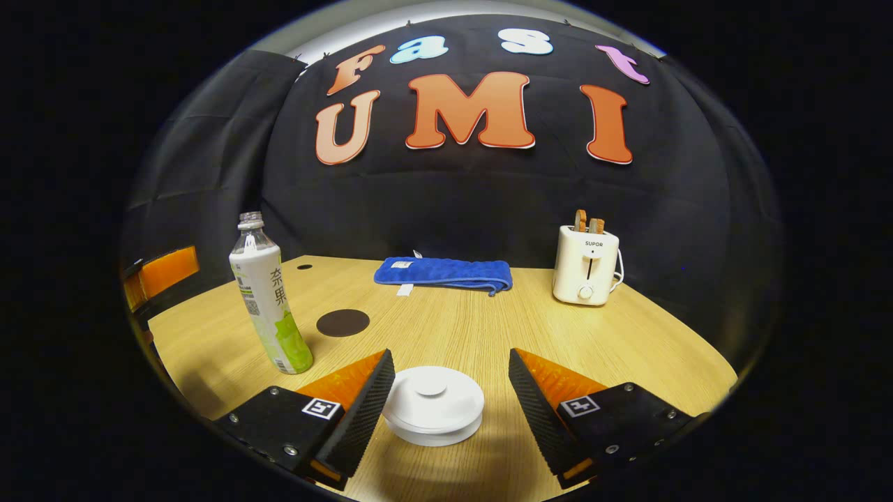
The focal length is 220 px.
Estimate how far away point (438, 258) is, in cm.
70.8
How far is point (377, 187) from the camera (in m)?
0.654
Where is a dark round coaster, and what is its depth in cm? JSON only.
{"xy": [342, 323], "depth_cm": 32.2}
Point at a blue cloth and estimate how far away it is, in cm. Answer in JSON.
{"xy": [429, 270], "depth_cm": 55.2}
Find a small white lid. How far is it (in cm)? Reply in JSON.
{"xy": [435, 398], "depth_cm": 12.1}
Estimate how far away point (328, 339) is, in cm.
27.2
